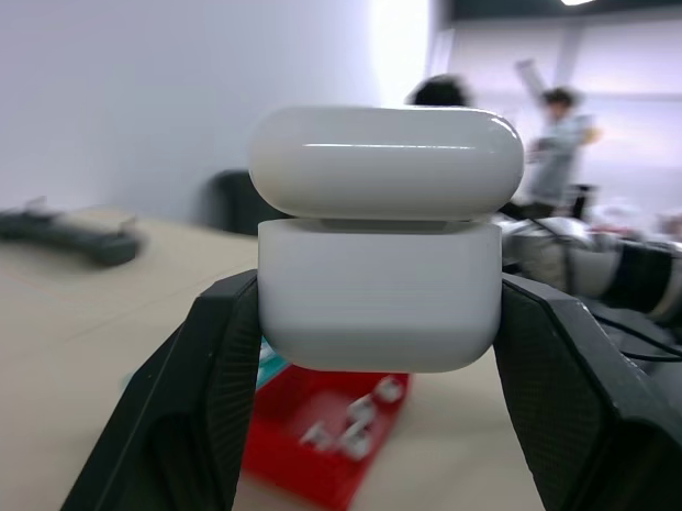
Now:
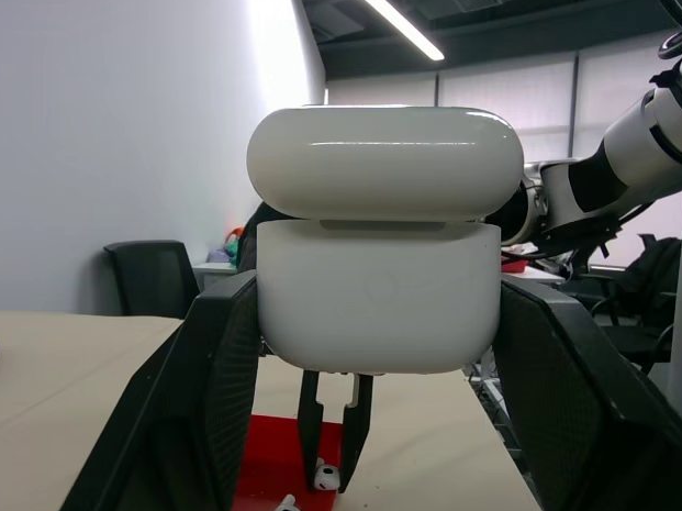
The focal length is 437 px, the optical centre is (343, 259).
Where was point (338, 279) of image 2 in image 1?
moved
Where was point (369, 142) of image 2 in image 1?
moved
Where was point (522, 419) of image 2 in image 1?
on the gripper
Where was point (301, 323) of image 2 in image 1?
moved
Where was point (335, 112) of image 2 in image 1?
on the gripper
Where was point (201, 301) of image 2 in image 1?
on the gripper
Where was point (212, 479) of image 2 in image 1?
on the gripper
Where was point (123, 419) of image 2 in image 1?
on the gripper
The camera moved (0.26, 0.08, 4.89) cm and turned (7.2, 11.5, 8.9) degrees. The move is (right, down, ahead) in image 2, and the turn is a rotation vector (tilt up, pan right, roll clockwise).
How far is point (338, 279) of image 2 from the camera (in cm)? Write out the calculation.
Match in image 1: it moved, so can't triangulate
Depth by eye ≈ 8.5 cm
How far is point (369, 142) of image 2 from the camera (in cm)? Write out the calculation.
Match in image 1: it moved, so can't triangulate
Depth by eye ≈ 7.6 cm
